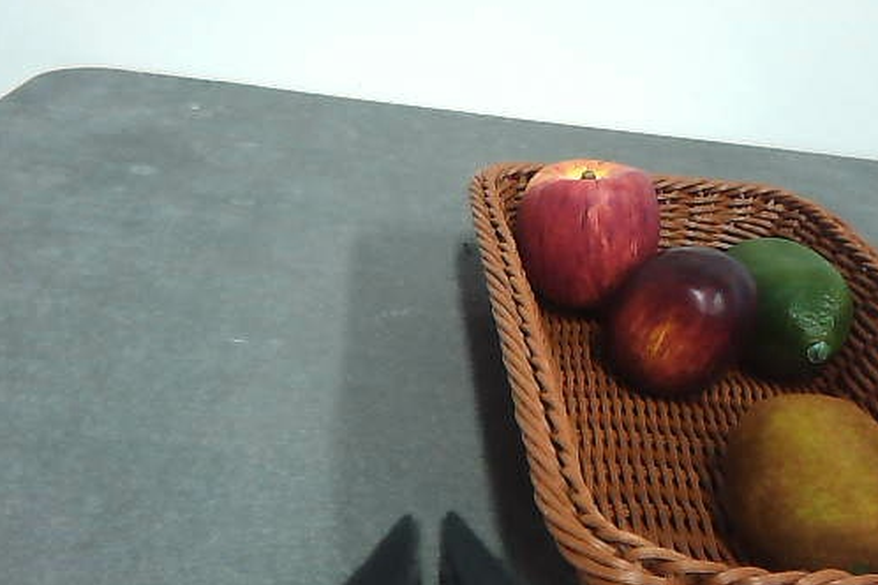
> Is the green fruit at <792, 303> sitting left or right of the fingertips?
right
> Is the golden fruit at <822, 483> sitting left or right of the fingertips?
right
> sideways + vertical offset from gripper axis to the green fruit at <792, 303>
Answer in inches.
6.2 to the right / 1.4 down
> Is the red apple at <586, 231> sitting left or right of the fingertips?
right
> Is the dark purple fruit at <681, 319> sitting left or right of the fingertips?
right
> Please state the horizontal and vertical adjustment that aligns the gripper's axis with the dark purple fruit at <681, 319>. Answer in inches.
4.0 to the right / 1.3 down
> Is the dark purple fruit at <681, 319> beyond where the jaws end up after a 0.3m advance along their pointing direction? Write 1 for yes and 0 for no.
0
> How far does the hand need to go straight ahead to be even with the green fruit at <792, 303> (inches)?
9.1
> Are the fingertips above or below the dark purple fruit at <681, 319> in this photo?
below
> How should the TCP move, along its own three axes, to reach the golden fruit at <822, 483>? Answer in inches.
4.9 to the right / 2.4 down / 4.8 forward
